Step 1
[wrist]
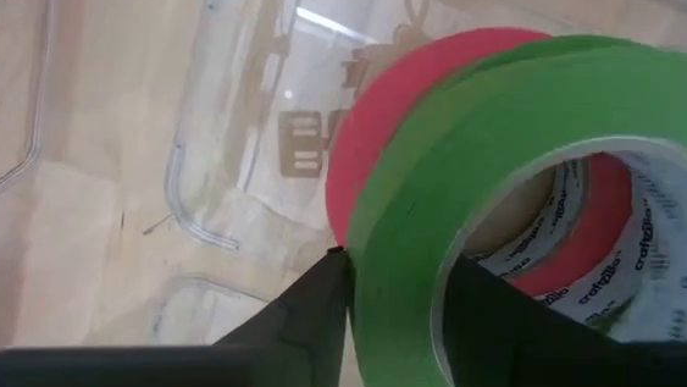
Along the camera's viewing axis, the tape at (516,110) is 7.9 centimetres out.
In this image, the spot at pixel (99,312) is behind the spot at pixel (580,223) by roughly 6.8 centimetres.
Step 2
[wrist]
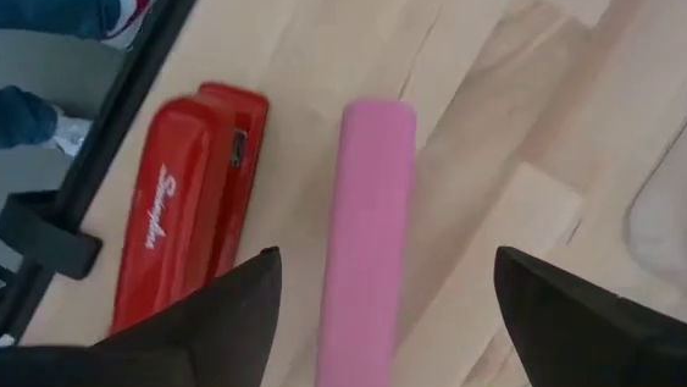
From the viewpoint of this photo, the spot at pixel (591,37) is 20.8 centimetres away.
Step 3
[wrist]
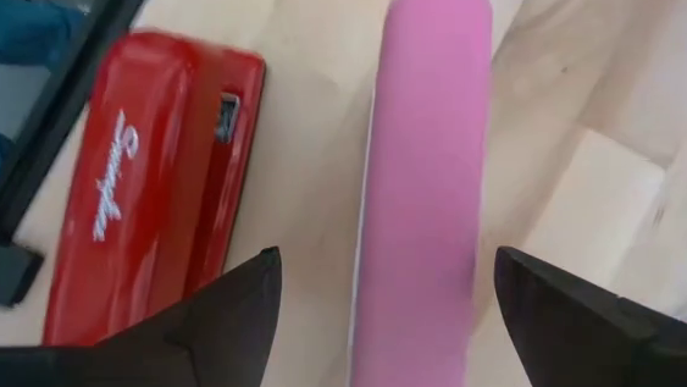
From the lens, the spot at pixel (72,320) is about 11.6 centimetres away.
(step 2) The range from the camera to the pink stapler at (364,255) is 15.4 centimetres.
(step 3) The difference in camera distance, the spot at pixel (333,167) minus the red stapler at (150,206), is 5.6 centimetres.
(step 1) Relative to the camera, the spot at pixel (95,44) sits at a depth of 17.6 centimetres.
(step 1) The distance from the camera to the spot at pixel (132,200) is 19.5 centimetres.
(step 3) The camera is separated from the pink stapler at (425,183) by 9.9 centimetres.
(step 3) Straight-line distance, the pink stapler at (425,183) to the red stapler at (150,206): 7.9 centimetres.
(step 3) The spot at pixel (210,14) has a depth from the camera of 17.5 centimetres.
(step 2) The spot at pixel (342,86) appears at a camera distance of 21.7 centimetres.
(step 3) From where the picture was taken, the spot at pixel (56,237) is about 17.3 centimetres away.
